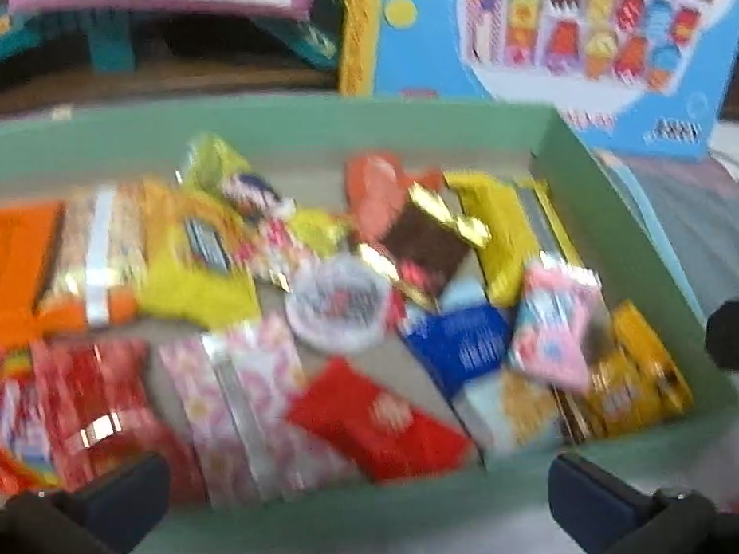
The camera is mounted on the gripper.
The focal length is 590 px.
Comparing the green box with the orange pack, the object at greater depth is the green box.
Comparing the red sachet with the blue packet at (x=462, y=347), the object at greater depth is the blue packet.
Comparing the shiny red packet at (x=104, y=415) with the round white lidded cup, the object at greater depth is the round white lidded cup.
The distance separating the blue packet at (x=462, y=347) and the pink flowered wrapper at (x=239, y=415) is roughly 108 millimeters.
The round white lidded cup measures 50 millimeters across.
